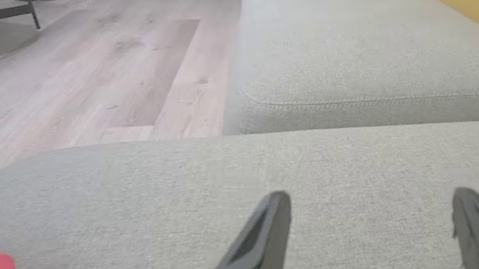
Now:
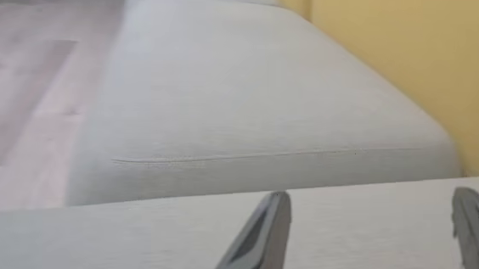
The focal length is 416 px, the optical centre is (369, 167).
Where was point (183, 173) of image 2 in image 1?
[318, 114]
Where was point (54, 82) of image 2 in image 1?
[185, 56]
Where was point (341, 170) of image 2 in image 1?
[453, 113]
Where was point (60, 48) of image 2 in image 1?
[186, 27]
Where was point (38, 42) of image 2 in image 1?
[168, 22]
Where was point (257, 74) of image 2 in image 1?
[371, 30]
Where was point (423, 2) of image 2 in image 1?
out of view
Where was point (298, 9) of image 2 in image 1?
out of view
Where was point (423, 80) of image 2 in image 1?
out of view
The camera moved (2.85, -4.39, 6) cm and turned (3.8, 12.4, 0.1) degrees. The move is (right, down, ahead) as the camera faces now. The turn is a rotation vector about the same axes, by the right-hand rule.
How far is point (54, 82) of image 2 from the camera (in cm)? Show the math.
Match in image 1: (185, 56)
Lens distortion: too large to triangulate
Depth: about 148.4 cm
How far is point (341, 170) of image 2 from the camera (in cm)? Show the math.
Match in image 1: (453, 113)
Lens distortion: small
Corrected for the turn = (453, 113) rotated by (-3.8, -12.4, -0.1) degrees = (362, 142)
Parallax in y = 142 - 170 = -28 px
Pixels from centre = 142 - 167 = -25 px
Depth = (focal length * move down - pixels from centre * move ahead) / parallax = (416 * (-4.39) - (-25) * 6) / (-28) = (-1826.24 - (-150)) / (-28) = -1676.24 / (-28) = 59.9 cm
